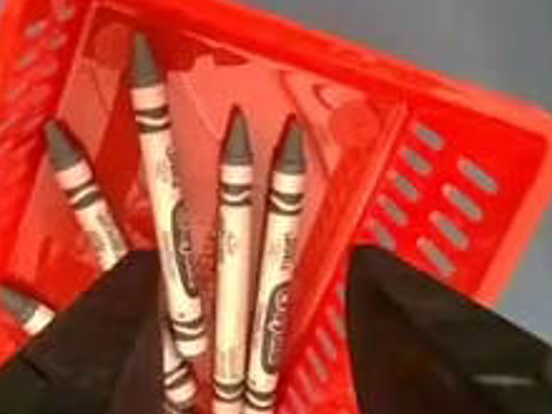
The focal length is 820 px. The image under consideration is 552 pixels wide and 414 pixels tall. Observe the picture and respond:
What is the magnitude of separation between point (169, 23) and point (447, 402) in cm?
14.1

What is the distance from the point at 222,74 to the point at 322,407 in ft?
0.299

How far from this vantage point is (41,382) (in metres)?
0.067

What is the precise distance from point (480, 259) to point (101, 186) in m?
0.096

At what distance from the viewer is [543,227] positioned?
9.25 inches

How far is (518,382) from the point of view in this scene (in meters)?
0.072

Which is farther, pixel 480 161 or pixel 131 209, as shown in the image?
pixel 131 209

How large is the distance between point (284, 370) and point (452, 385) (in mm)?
165

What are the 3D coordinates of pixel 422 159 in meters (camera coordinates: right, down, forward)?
(0.035, -0.012, 0.204)

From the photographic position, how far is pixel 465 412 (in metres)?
0.074

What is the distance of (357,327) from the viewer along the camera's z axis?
0.332ft

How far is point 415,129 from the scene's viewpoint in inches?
8.25

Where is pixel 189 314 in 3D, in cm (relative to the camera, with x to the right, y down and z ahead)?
(-2.4, 2.9, 22.2)

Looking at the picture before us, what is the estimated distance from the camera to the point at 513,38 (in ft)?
0.701

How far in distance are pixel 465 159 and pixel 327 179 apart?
0.138 feet

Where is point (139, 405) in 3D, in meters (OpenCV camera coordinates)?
(-0.014, 0.020, 0.081)

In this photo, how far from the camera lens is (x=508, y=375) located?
7.3 centimetres

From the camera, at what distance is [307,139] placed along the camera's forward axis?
215 millimetres

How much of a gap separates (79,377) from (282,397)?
17.7 centimetres
